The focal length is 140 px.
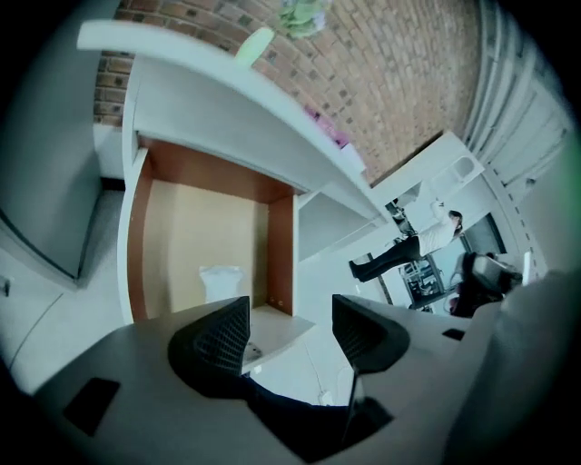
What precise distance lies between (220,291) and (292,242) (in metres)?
0.20

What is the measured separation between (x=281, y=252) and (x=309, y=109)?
18.05 inches

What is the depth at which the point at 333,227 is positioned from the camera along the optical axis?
2.786 feet

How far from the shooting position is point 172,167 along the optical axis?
174mm

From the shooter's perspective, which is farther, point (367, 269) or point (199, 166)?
point (367, 269)

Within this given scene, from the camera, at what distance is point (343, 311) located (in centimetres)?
7.6

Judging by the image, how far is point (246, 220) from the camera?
0.34m

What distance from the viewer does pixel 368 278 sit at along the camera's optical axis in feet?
4.82

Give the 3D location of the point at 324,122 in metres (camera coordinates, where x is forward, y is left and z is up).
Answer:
(0.319, -0.092, 0.307)

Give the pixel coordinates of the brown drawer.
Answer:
(139, 245)

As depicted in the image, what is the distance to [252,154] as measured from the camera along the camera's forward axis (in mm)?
180

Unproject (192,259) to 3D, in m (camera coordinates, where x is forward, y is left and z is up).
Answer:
(0.242, 0.201, -0.057)

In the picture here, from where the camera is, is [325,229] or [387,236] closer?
[325,229]

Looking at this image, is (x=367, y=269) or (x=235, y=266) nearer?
(x=235, y=266)

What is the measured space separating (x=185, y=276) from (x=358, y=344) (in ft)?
0.98

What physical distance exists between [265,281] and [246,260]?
0.08m

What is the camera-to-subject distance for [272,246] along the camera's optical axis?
0.35m

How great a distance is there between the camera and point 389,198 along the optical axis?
1382 mm
